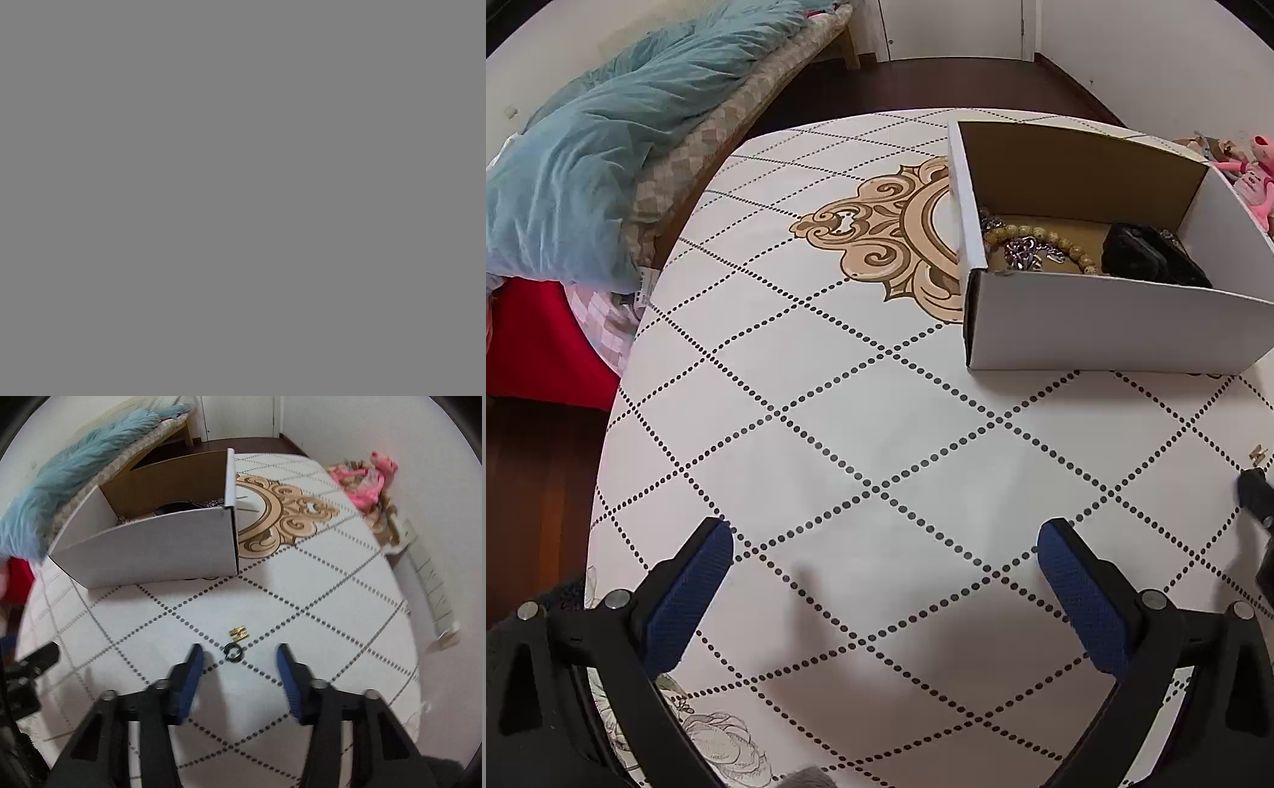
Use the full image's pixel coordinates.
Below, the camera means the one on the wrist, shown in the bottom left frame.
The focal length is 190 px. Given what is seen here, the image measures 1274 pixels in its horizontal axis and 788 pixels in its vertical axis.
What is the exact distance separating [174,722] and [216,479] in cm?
22.1

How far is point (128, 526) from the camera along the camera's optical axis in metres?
0.096

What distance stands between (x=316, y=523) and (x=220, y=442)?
2227 millimetres

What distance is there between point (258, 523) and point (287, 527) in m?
0.031

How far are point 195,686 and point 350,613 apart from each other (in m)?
0.130

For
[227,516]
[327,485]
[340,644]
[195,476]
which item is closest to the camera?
[227,516]

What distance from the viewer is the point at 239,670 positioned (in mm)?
122

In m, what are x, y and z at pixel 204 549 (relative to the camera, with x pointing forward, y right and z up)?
(0.124, -0.024, 0.036)

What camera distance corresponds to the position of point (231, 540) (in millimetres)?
118

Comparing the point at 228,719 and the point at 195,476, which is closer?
the point at 228,719

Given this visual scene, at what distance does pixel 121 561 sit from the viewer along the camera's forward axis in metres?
0.127

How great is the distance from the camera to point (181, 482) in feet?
0.577

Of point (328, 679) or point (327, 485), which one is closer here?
point (328, 679)

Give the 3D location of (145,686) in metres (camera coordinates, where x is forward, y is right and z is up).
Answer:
(0.118, -0.072, -0.065)

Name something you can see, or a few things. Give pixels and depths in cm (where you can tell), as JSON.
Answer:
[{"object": "gold clasp", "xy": [239, 633], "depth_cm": 13.3}, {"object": "small black ring", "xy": [233, 652]}]

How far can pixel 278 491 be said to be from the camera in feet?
0.706

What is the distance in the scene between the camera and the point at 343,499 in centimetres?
20.9

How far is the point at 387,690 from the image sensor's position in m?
0.102
